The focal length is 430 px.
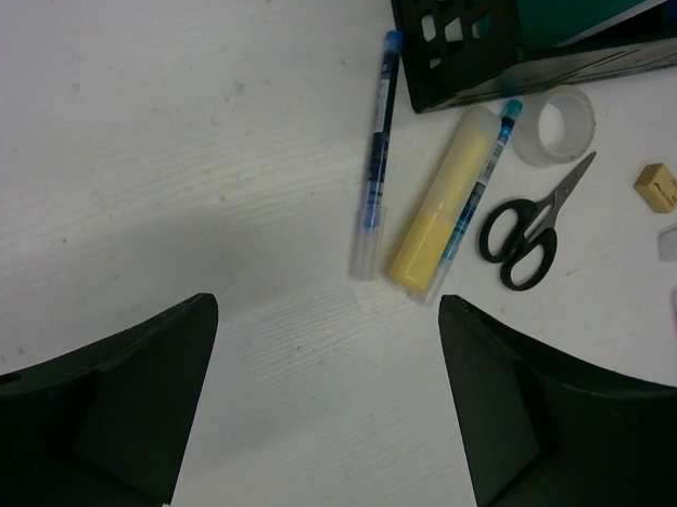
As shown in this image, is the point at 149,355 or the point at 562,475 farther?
the point at 149,355

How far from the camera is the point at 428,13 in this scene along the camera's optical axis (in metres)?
0.219

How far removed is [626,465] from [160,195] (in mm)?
208

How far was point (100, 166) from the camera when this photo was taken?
201 mm

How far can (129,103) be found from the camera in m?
0.203

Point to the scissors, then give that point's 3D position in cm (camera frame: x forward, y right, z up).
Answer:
(525,230), at (27.1, 12.1, 1.5)

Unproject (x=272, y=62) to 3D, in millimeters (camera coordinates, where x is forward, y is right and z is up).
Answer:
(221, -34, 100)

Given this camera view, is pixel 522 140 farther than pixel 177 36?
Yes

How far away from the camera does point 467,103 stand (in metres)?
0.247

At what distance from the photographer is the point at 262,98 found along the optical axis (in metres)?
0.221

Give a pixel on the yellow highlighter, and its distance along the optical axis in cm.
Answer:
(438,213), 24.0 cm

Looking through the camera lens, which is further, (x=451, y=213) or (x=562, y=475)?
(x=451, y=213)

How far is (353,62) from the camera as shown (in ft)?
0.769

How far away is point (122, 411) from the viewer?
0.088 meters

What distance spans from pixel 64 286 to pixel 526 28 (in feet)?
0.853

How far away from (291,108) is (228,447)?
0.186 meters

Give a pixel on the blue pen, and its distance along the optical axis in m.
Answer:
(375, 154), 0.235 m

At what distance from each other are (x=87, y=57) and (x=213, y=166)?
7.3 centimetres

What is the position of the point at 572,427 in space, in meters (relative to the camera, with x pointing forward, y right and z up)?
(0.064, 0.036, -0.027)

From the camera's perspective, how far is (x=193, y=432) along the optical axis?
22.2 cm
